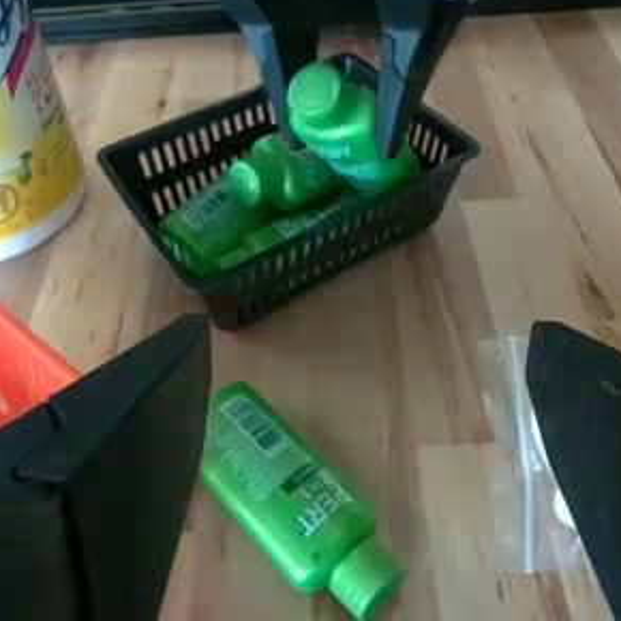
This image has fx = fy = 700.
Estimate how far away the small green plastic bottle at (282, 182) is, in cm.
33.6
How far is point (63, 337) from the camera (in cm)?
32.9
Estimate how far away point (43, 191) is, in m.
0.357
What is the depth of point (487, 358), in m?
0.307
